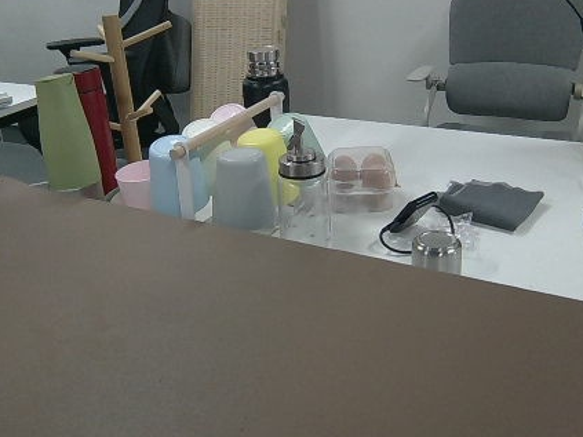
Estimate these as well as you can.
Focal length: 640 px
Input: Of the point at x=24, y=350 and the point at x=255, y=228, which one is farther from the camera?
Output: the point at x=255, y=228
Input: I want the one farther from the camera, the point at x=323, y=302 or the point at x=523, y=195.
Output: the point at x=523, y=195
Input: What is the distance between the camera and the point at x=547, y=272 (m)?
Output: 0.778 m
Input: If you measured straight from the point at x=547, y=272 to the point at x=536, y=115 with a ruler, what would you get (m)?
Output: 1.525 m
